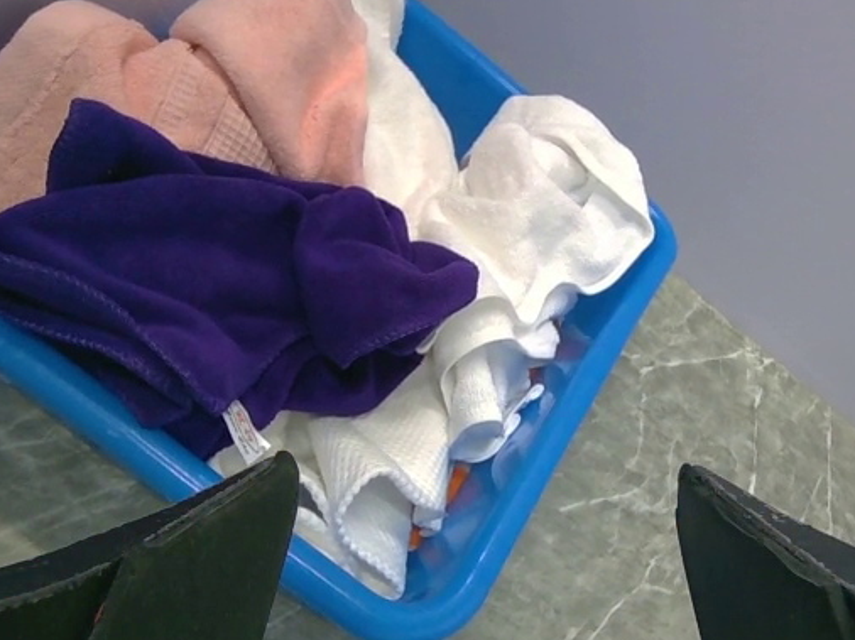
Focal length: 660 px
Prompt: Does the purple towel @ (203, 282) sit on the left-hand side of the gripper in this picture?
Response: yes

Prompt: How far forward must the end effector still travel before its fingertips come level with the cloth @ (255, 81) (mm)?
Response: Roughly 218 mm.

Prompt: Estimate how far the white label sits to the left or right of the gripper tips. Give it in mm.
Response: 100 mm to the left, more or less.

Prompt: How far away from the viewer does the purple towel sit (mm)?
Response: I'd say 276 mm.

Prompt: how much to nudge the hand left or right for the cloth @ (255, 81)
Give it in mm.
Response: Looks like 113 mm to the left.

